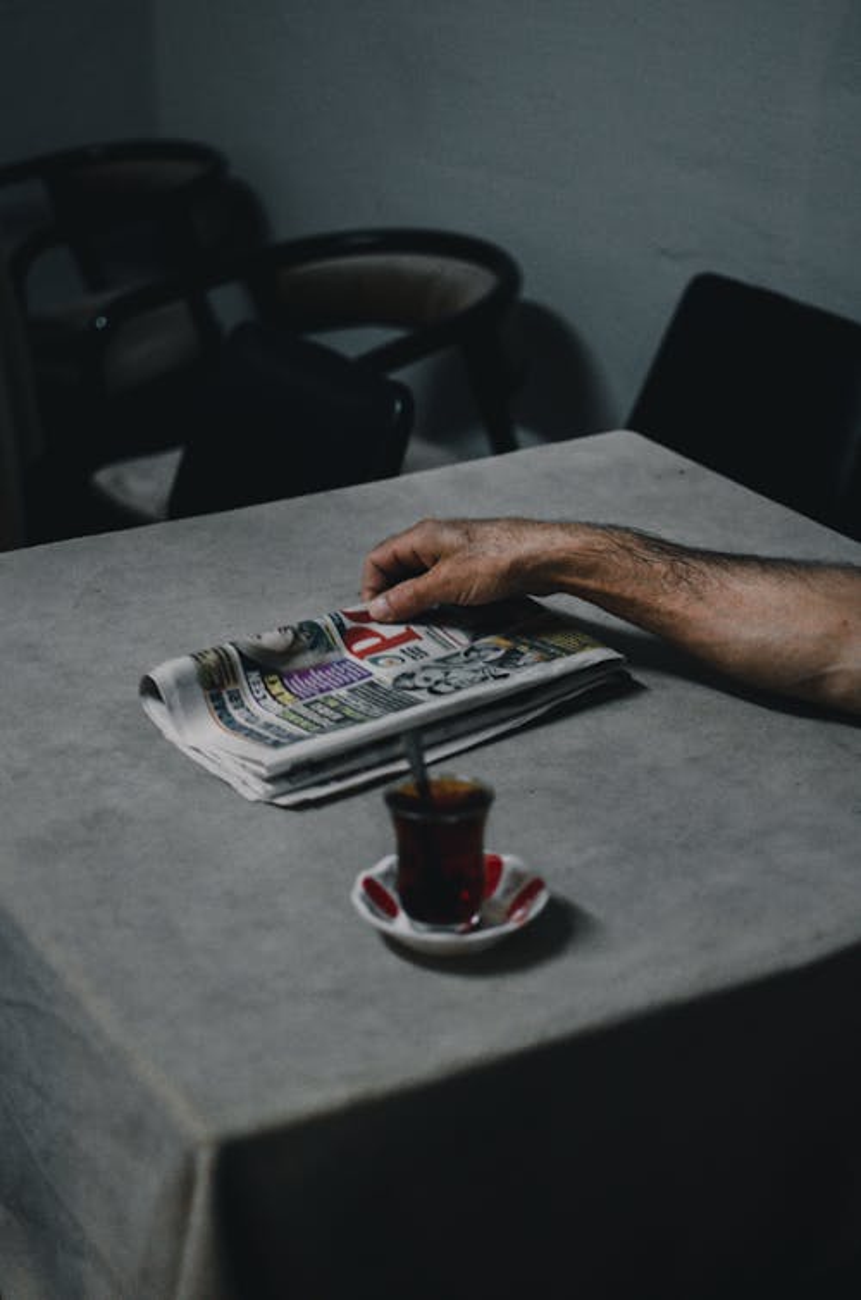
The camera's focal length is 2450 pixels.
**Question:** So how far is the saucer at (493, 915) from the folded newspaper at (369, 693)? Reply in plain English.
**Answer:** They're about 0.8 ft apart.

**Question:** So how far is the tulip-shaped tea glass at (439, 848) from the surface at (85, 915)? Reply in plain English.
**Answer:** They're about 0.7 ft apart.

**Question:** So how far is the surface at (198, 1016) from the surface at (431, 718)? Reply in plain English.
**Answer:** They're about 1.0 ft apart.

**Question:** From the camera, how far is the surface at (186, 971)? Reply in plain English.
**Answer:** The surface at (186, 971) sits about 4.8 ft away.

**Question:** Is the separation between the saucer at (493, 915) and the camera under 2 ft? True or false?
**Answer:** false

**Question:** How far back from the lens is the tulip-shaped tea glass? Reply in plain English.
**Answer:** Roughly 4.8 ft.

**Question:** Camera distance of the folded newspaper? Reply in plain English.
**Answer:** It's roughly 5.5 ft from the lens.

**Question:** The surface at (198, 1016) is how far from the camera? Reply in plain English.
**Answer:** Its depth is about 4.7 ft.

